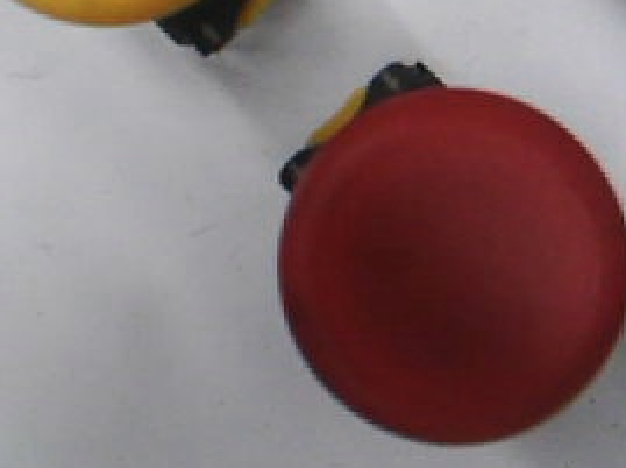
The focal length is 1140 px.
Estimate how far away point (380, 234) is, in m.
0.124
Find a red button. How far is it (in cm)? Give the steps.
Position in the image: (457, 243)
Edges: (454, 89), (454, 441)
Apparent size = 441 − 89 = 352 px
True size ≈ 3.8 cm
Distance from the camera = focal length × true size / apparent size = 1140 × 3.8 / 352 = 12.3 cm
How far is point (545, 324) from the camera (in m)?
0.123
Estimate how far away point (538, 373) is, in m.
0.123
